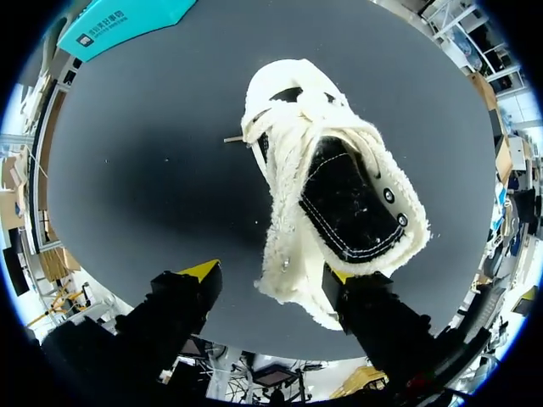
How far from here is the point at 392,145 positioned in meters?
0.171

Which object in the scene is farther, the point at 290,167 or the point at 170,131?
the point at 170,131

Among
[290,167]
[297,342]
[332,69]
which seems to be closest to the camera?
[290,167]

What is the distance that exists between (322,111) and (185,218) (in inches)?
6.50

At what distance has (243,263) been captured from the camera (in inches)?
7.09

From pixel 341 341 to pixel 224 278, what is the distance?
201 mm

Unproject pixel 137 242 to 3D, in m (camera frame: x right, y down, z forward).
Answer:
(-0.176, 0.057, 0.178)

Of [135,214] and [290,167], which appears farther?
[135,214]

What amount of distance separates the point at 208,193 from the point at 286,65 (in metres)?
0.141

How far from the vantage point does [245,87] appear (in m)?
0.166

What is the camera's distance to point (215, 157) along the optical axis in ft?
0.563

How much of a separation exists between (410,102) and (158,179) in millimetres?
339

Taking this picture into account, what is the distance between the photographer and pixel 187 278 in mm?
80

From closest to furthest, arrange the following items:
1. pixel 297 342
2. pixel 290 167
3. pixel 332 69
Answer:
pixel 290 167 → pixel 332 69 → pixel 297 342

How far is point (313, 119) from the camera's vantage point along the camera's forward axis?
0.317 feet

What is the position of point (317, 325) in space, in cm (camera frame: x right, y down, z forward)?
(5.8, 16.6, 18.7)

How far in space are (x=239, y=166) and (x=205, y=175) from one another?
0.120ft

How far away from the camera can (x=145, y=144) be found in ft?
0.554

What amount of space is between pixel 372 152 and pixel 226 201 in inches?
5.40

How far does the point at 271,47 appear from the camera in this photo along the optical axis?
16.1 cm

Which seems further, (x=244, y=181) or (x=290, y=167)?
(x=244, y=181)

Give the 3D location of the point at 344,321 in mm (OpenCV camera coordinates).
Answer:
(37, 64, 71)

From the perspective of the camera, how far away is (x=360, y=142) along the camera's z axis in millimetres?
97
